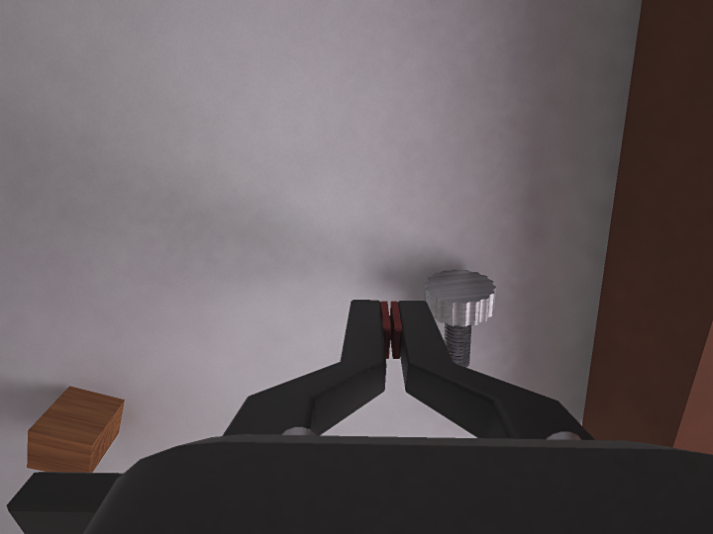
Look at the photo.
Operator: In this picture, the bolt @ (459, 307) is left of the gripper or right?
Robot: right
Operator: Which way and how far, on each of its three axes, should the hand travel to reach the cube @ (74, 432) (centimeters)? Roughly is fine. Don't use digits.
Robot: left: twelve centimetres / down: six centimetres / forward: zero centimetres
Operator: Estimate the distance from the fingertips to the surface at (4, 328). [centimeters] Roughly is fine. Don't use digits.
Robot: fifteen centimetres
Operator: Left or right: where is the surface at (331, 360) relative to the jaws?
Robot: left
Operator: Say whether the surface at (573, 100) is left of the gripper. Write 1 for yes and 0 for no.
Robot: 0
Operator: Determine if the end effector, advanced 1.3 centimetres along its pointing direction, would still be short of the surface at (573, 100). Write 1 for yes and 0 for no.
Robot: 1
